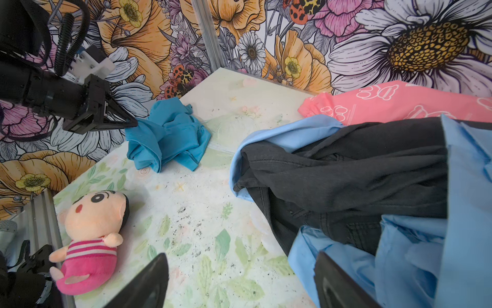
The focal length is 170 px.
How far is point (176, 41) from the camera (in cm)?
61.0
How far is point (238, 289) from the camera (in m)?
0.281
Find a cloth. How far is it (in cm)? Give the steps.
Pixel: (166, 137)
Endpoints: (137, 168), (195, 118)
Span in the image = √((195 - 137)² + (168 - 118)²) = 77 px
True span ≈ 20.9 cm
Depth = focal length × true span / span in the image = 170 × 20.9 / 77 = 46.1 cm
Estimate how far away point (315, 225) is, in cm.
25.5
